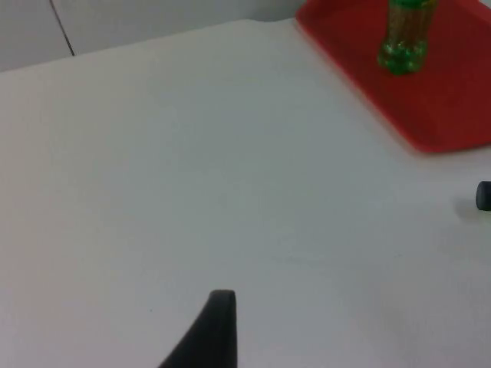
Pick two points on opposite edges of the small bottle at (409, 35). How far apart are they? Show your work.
Physical span ~ 4.9 cm
Edge pixels: (386, 31), (425, 39)
Span in pixels = sqrt((425 - 386)**2 + (39 - 31)**2) = 40 px
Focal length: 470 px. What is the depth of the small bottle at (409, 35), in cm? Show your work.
Depth = focal length * physical span / span in pixels = 470 * 4.9 / 40 = 57.6 cm
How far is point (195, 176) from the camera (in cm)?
54.1
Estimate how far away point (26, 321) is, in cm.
43.8
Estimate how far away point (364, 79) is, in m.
0.63
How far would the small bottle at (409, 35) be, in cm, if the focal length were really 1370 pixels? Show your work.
Depth = focal length * physical span / span in pixels = 1370 * 4.9 / 40 = 167.8 cm
